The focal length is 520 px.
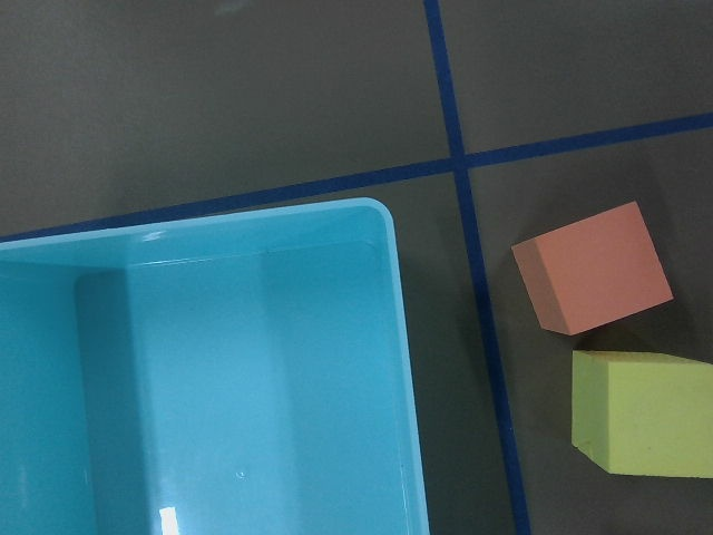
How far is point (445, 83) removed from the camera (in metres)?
0.367

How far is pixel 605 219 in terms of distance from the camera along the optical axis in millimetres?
304

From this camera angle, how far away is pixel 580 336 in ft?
1.167

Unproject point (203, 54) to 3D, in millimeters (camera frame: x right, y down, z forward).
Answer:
(-112, -158, 378)

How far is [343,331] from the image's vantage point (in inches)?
14.33

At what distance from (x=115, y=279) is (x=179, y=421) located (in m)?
0.113

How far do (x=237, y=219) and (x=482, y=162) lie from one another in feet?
0.610

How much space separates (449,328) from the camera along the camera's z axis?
1.186ft

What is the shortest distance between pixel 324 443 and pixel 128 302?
172mm

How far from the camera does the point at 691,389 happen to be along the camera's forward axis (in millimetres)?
292

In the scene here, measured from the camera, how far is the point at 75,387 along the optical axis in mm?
365

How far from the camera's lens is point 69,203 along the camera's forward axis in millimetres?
380

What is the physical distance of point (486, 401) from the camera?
0.358 m

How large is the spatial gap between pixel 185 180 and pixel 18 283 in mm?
126

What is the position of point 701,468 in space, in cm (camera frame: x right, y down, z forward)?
(19.3, 11.2, 28.8)

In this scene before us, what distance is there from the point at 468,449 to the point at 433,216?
0.164m

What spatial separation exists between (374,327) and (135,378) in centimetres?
17.5

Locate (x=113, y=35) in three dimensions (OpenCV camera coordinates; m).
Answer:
(-0.180, -0.174, 0.382)
